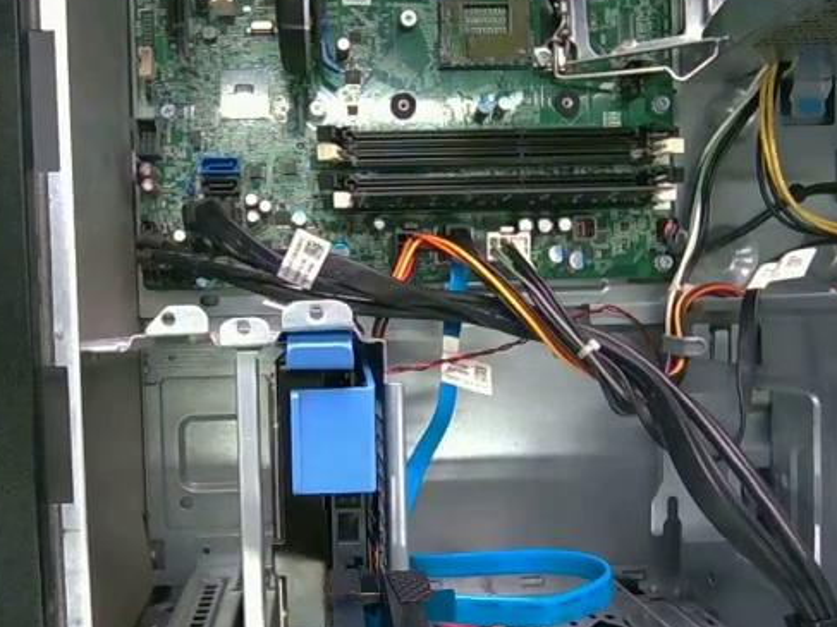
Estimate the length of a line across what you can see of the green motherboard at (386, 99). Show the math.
Actual size: about 24.2 cm
Edges: (136, 99), (672, 99)
Size in the image = 672 - 136 = 536 px
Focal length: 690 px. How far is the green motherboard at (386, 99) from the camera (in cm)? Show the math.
Depth = focal length * actual size / size in the image = 690 * 24.2 / 536 = 31.2 cm
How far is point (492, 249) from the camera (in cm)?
28.6
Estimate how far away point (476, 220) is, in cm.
30.2
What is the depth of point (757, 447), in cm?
26.4
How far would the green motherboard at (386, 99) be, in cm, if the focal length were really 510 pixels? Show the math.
Depth = focal length * actual size / size in the image = 510 * 24.2 / 536 = 23.0 cm
